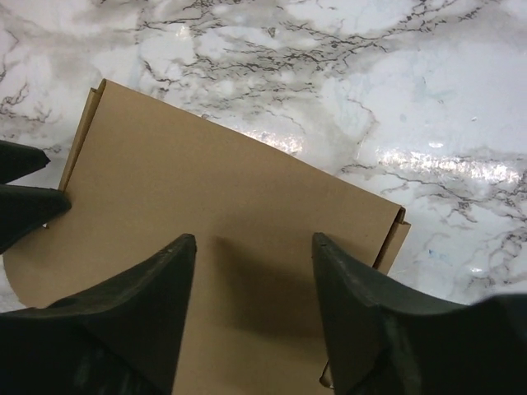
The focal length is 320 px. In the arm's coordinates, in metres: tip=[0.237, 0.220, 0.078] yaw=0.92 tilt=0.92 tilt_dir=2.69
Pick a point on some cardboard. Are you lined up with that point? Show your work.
Cardboard: at (156, 173)
Spot straight below the gripper: (258, 239)
Error right in the picture ~ -0.055 m
Error up in the picture ~ 0.035 m
Picture right, in the arm's axes = (cos(yaw), sin(yaw)) = (cos(0.92), sin(0.92)) = (0.606, 0.796)
Picture up, in the arm's axes = (-sin(yaw), cos(yaw)) = (-0.796, 0.606)
Move = error right * picture right + error up * picture up = -0.055 * (0.606, 0.796) + 0.035 * (-0.796, 0.606) = (-0.061, -0.023) m
Target = tip + move = (0.237, 0.220) + (-0.061, -0.023) = (0.176, 0.197) m
Distance to move = sqrt((-0.061)**2 + (-0.023)**2) = 0.065 m
Lined up (within 0.02 m)? 0.065 >= 0.02, so no
